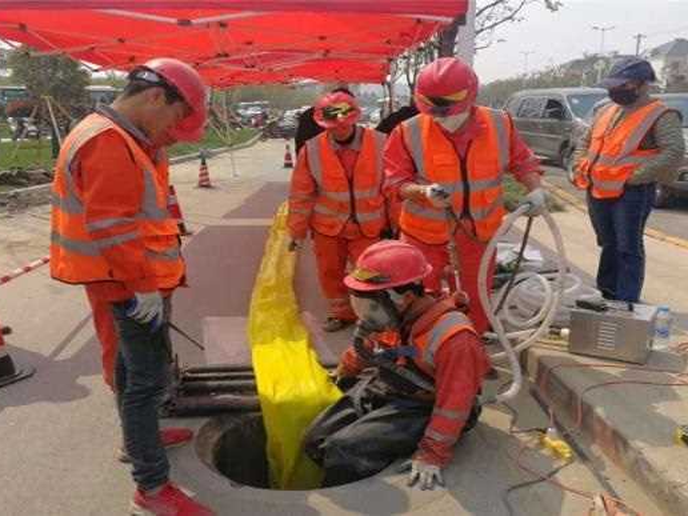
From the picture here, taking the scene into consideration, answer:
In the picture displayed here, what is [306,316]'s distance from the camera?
5417mm

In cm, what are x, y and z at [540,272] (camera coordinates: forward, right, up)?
(578, 165, -12)

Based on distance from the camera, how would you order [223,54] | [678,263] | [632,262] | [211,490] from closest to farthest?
1. [211,490]
2. [632,262]
3. [678,263]
4. [223,54]

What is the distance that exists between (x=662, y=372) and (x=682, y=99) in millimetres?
8687

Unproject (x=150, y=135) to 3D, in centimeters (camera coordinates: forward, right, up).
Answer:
(254, -74, 47)

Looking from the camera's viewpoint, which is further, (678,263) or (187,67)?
(678,263)

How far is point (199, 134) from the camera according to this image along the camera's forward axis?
276 cm

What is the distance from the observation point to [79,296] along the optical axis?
19.4ft

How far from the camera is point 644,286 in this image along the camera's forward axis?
19.1ft

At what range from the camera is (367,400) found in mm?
3390

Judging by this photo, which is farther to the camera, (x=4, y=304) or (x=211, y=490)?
(x=4, y=304)

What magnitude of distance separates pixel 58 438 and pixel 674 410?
311 cm

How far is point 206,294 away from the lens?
6.13 m

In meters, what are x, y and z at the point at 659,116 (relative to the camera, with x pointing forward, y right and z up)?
(4.59, 2.09, 0.94)

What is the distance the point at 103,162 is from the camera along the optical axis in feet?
7.51

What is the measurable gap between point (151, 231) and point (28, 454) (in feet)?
5.08

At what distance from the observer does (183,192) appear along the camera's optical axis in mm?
13416

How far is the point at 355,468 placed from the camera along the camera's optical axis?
3.15 metres

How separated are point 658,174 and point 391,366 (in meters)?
2.50

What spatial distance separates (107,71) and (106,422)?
268 inches

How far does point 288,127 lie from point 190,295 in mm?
30246

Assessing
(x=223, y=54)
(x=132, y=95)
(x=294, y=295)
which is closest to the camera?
(x=132, y=95)

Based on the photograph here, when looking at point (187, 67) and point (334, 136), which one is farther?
point (334, 136)
